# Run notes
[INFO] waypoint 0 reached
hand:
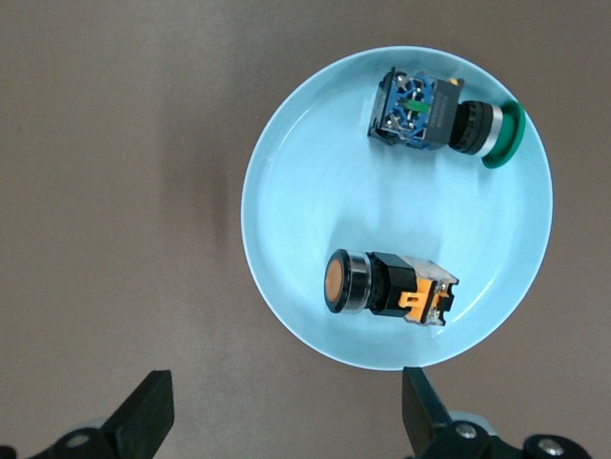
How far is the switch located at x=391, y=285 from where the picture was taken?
20.2 centimetres

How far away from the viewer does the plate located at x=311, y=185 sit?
22.7 centimetres

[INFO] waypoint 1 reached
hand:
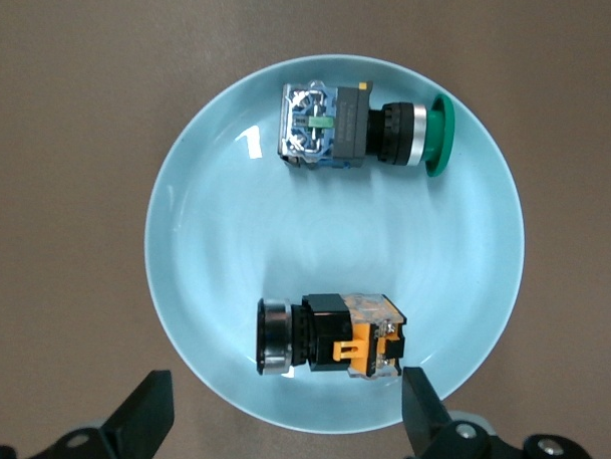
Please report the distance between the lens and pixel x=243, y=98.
19.0 centimetres

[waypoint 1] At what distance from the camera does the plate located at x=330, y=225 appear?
20.4 centimetres

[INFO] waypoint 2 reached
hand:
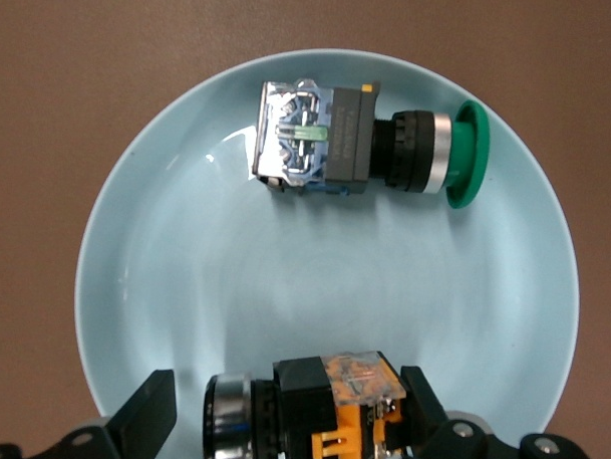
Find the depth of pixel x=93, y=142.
16.4 centimetres

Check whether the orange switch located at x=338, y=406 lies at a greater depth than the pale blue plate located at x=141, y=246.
No

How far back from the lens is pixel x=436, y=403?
12.0 centimetres

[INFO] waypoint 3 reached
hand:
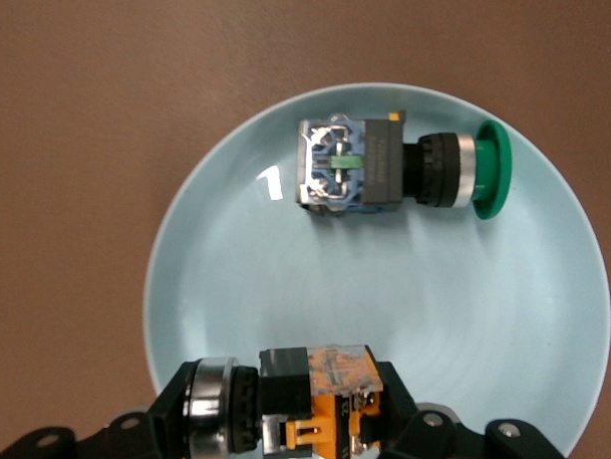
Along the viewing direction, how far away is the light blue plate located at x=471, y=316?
16.7 centimetres

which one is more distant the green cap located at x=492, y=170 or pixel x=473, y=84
Pixel x=473, y=84

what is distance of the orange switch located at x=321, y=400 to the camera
11.9 centimetres

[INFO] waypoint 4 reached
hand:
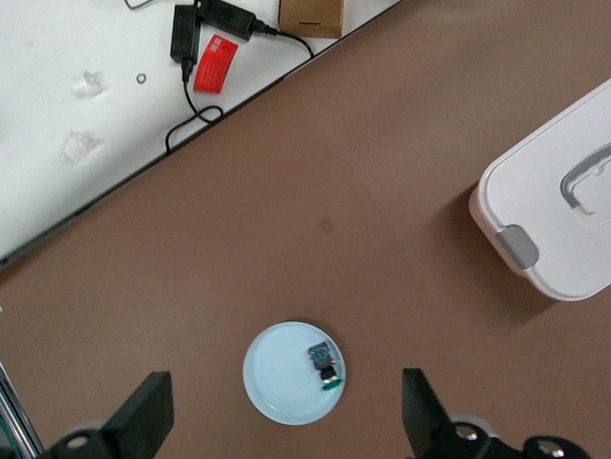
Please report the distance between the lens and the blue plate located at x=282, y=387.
71.5 centimetres

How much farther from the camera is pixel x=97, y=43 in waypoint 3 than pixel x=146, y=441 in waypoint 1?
5.8 centimetres

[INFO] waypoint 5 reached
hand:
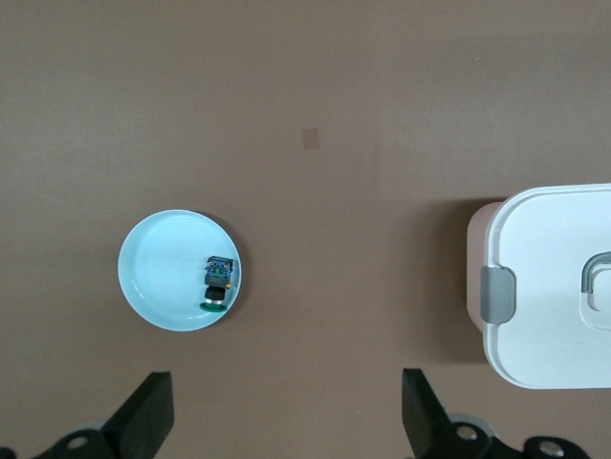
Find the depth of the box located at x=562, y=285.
42.7 centimetres

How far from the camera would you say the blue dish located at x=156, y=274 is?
59.7 centimetres

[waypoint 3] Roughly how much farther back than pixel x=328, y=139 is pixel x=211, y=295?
2.6 centimetres

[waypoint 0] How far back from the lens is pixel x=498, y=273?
24.5 centimetres

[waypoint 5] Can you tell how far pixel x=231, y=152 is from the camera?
57.3 centimetres

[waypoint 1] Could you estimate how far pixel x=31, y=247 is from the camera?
20.7 centimetres

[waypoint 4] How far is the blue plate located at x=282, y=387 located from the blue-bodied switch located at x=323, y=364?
9.7 centimetres

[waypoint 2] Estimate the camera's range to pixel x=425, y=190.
13.9 centimetres

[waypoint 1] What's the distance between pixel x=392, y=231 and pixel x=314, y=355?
7.6 centimetres

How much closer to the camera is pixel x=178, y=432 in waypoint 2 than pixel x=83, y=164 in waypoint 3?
3.0 centimetres

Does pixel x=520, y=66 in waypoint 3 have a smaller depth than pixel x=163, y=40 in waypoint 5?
Yes

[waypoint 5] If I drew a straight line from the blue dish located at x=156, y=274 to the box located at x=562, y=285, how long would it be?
54.4 centimetres

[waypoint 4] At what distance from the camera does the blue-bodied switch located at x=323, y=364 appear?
68.3 centimetres

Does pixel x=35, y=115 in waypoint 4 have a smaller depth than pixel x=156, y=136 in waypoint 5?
No

